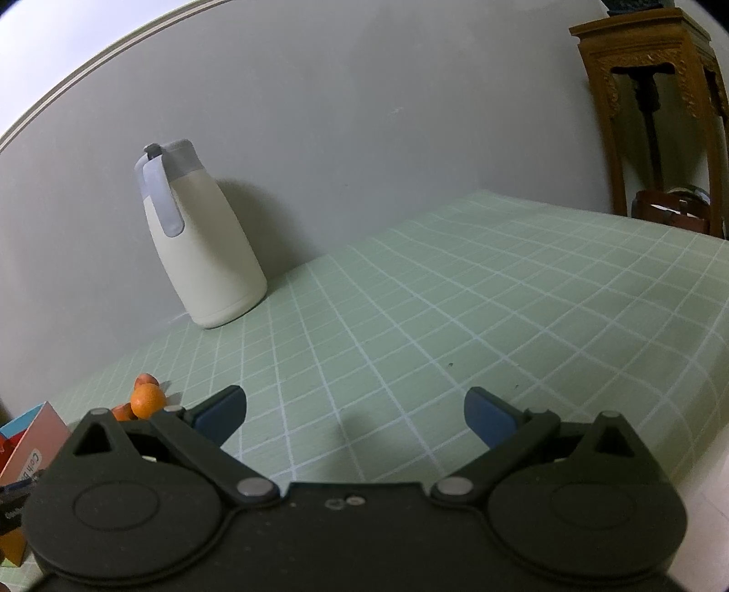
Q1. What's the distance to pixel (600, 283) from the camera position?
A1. That's 217 mm.

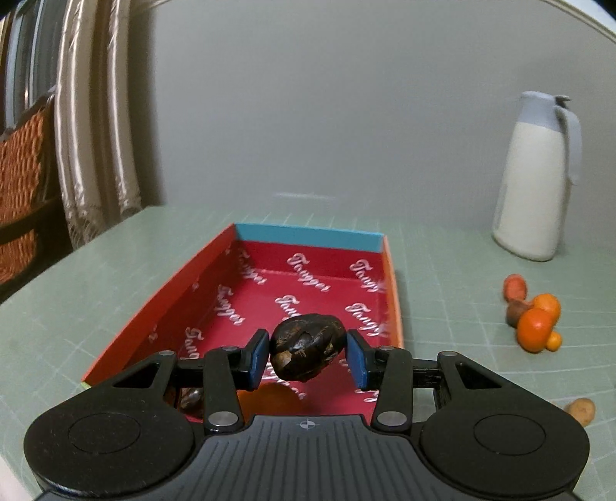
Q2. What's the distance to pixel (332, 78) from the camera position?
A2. That's 432 mm.

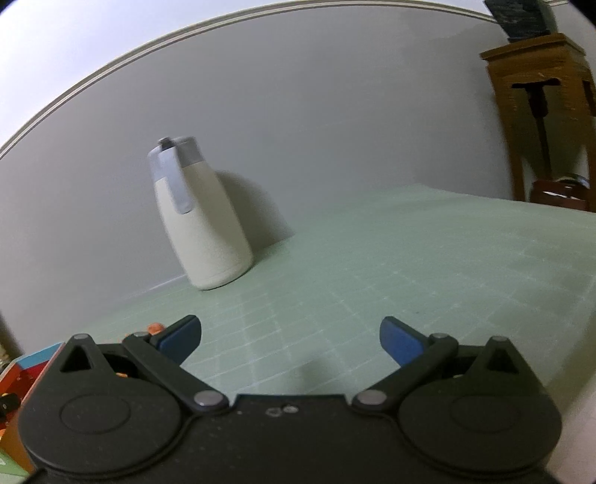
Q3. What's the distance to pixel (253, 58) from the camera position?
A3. That's 494 mm.

